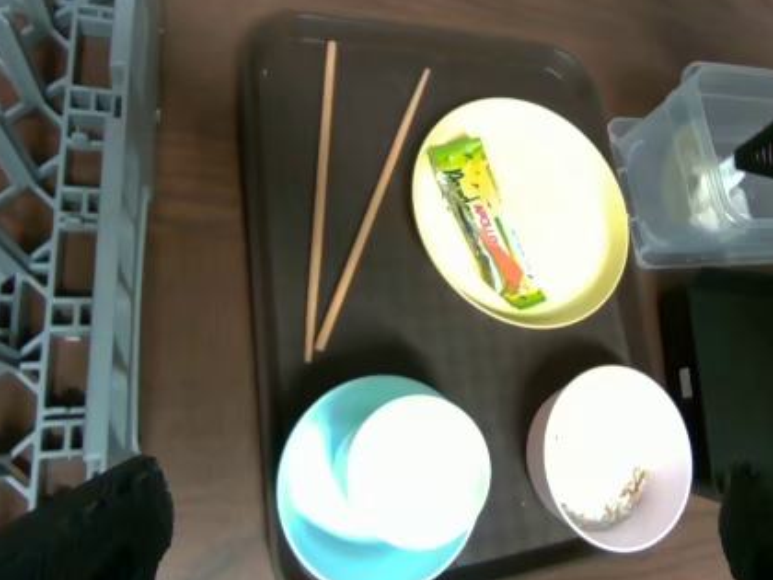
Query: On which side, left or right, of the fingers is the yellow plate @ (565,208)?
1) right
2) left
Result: 1
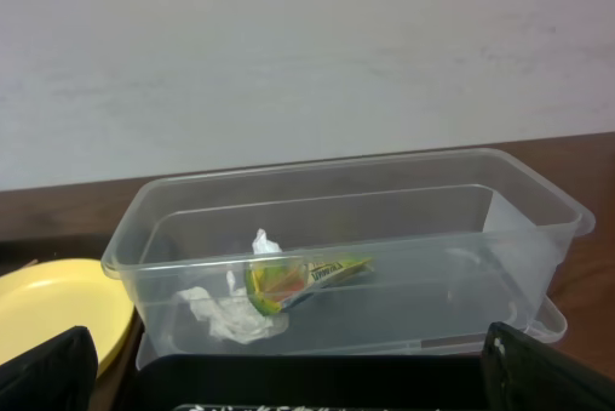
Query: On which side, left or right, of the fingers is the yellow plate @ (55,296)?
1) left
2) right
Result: 1
